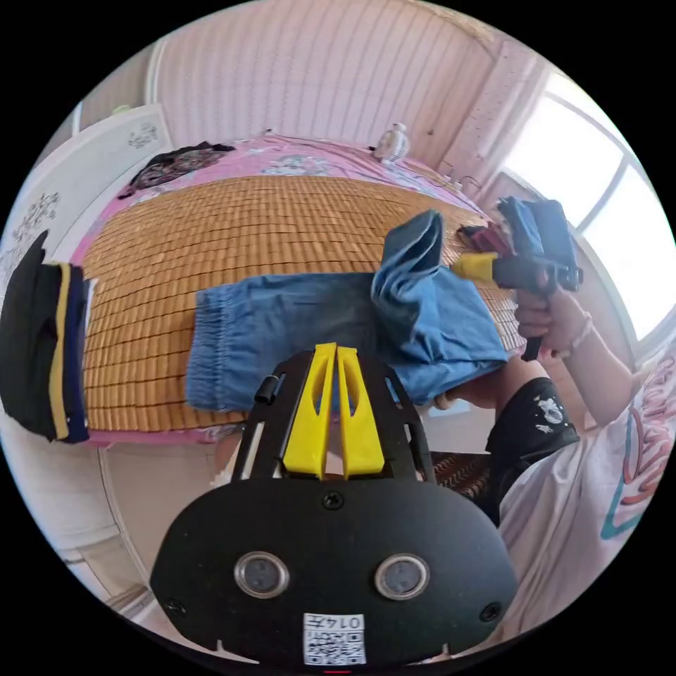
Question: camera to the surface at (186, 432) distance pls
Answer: 242 millimetres

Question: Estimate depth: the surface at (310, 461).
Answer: 61 millimetres

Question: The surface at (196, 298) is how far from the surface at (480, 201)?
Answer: 2369 millimetres

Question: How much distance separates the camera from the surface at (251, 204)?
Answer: 490 millimetres

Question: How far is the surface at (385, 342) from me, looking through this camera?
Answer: 323 millimetres

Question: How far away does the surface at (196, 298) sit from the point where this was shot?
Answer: 271 millimetres

